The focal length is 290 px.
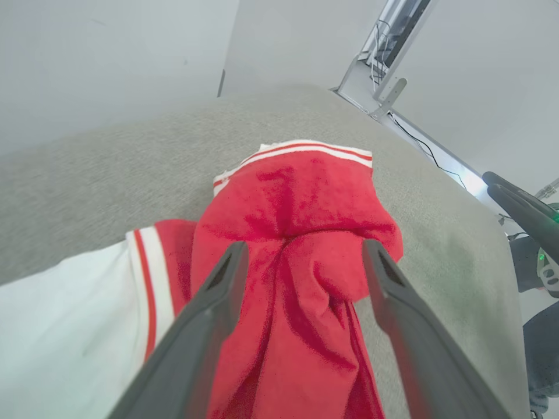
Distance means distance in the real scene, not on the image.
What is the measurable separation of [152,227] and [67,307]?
0.228 feet

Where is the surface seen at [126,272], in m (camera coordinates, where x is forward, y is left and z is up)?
(0.187, 0.095, -0.039)

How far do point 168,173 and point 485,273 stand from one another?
40.6 cm

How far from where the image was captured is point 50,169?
231mm

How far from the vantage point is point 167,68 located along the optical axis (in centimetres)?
41.8

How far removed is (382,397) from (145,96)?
1.488ft

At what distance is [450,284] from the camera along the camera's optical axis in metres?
0.307

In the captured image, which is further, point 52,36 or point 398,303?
point 52,36

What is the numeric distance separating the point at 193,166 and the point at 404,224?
0.257 meters

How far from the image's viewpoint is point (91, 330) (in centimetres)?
16.1

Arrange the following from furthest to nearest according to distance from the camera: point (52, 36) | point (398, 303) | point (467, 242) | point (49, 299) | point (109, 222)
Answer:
point (467, 242) > point (52, 36) > point (109, 222) > point (49, 299) > point (398, 303)

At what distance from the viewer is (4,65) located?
274 mm

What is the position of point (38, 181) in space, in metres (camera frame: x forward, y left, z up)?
(0.220, 0.176, 0.020)

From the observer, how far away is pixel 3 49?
0.868ft

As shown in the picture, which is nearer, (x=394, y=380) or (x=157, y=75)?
(x=394, y=380)

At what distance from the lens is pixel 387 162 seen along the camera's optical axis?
461mm

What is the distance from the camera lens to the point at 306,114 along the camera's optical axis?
459 millimetres

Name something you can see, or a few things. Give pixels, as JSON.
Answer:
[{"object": "garment", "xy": [299, 221]}]
